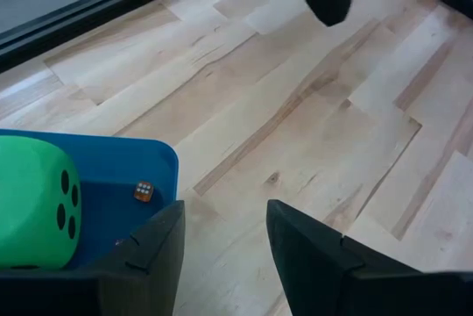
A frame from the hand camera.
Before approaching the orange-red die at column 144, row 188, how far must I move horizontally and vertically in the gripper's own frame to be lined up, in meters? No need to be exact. left: 0.06 / down: 0.05
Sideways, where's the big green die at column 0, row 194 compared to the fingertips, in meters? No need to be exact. left: 0.13
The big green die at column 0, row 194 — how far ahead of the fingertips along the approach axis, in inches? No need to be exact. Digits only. 2
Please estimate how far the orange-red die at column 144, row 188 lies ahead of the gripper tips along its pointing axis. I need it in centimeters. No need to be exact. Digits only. 13
